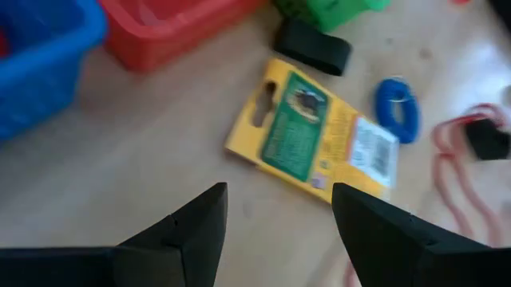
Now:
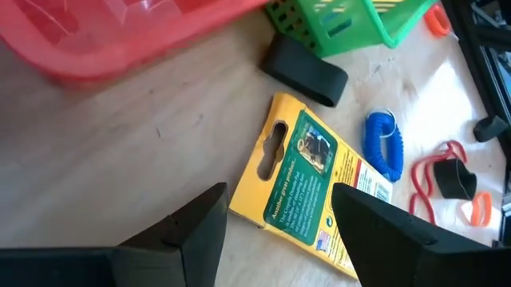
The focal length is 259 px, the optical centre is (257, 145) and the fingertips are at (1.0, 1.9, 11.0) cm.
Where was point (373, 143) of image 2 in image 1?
[385, 107]
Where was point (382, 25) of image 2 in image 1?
out of view
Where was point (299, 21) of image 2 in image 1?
[303, 5]
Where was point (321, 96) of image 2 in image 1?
[328, 67]
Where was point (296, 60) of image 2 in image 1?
[300, 36]
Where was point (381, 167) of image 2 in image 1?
[392, 128]
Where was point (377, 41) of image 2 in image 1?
[364, 8]
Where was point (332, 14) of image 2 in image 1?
out of view
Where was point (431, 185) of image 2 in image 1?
[460, 145]
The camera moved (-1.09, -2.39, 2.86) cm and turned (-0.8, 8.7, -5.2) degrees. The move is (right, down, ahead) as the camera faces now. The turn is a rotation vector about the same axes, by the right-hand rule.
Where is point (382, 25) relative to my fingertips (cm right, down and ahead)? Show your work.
Same point in image 1: out of view, so can't triangulate
Depth: about 11.1 cm
Right of the camera = (x - centre x) * depth / focal length = (382 - 257) * 11.1 / 259 = 5.4 cm
Down from the camera = (y - centre y) * depth / focal length = (25 - 145) * 11.1 / 259 = -5.1 cm
From the fingertips = (right, down, depth) - fingertips = (5.4, -5.1, 11.1) - (1.0, 1.9, 11.0) = (4.4, -7.0, 0.1) cm
Would closing now pinch that exact spot? no
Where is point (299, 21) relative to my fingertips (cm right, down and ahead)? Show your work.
Same point in image 1: (303, 5)
Lens distortion: small
With the camera's turn undone = (303, 5) rotated by (0.8, -8.7, 5.2) degrees = (276, 6)
Shift in x = 276 - 299 = -23 px
Pixels from centre = 276 - 257 = 19 px
Depth = (focal length * move right - pixels from centre * move ahead) / shift = (259 * (-1.09) - 19 * 2.86) / (-23) = (-282.31 - 54.34) / (-23) = -336.65 / (-23) = 14.6 cm
Right of the camera = (x - centre x) * depth / focal length = (299 - 257) * 14.6 / 259 = 2.4 cm
Down from the camera = (y - centre y) * depth / focal length = (21 - 145) * 14.6 / 259 = -7.0 cm
From the fingertips = (right, down, depth) - fingertips = (2.4, -7.0, 14.6) - (1.0, 1.9, 11.0) = (1.4, -8.9, 3.6) cm
Would closing now pinch that exact spot? no
